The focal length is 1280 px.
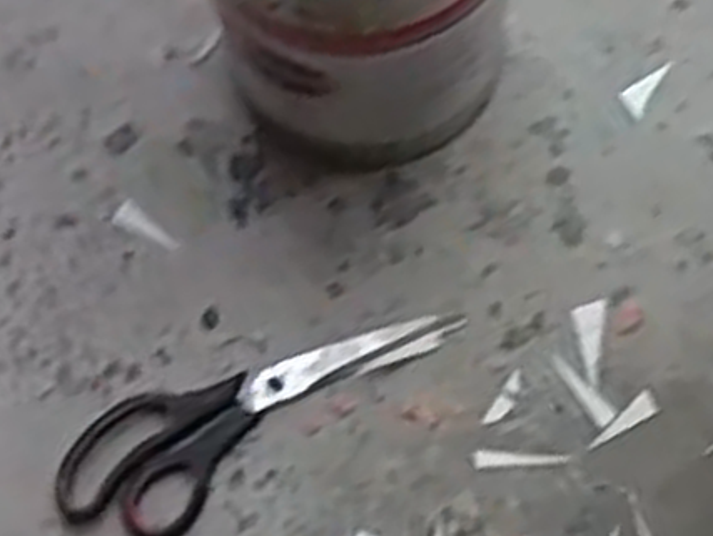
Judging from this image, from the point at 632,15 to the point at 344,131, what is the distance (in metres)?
0.20

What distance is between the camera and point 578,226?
737mm

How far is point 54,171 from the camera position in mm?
770

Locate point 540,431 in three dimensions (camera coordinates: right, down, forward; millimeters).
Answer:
(102, 91, 704)

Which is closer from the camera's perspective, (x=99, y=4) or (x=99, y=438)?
(x=99, y=438)

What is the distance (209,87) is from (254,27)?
14.0 centimetres

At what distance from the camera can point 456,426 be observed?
2.321 feet

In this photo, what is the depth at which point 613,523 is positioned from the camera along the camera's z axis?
26.99 inches

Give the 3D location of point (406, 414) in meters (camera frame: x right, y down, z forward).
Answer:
(0.028, 0.082, 0.710)

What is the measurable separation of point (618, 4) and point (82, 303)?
0.36 metres

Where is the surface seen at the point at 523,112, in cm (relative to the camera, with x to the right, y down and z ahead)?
(9.9, -9.2, 75.8)

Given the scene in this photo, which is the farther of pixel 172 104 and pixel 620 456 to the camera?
pixel 172 104

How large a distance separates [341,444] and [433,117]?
188mm

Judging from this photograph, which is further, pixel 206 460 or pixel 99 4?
pixel 99 4

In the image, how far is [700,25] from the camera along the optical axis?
2.543ft

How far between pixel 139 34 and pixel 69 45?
0.141 ft

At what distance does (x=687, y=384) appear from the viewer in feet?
2.32

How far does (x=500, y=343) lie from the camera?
71.8 cm

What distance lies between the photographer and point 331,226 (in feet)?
2.45

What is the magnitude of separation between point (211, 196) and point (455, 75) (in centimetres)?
16.8

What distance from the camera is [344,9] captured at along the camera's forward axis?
1.928 ft
